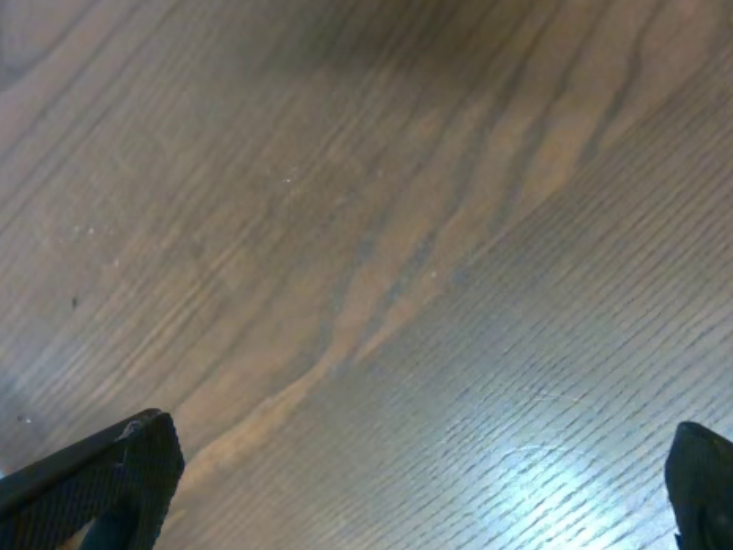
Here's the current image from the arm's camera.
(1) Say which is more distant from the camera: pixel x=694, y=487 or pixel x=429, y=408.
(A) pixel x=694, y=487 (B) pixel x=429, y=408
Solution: B
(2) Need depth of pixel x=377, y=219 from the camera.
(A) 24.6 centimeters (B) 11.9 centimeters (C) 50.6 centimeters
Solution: A
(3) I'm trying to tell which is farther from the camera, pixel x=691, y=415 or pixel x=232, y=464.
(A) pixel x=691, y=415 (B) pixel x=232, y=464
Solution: B
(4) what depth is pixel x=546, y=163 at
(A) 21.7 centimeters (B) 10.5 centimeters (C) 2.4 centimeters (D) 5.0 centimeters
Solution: A
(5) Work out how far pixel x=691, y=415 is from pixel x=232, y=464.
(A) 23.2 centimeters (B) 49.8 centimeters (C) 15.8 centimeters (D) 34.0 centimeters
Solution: A
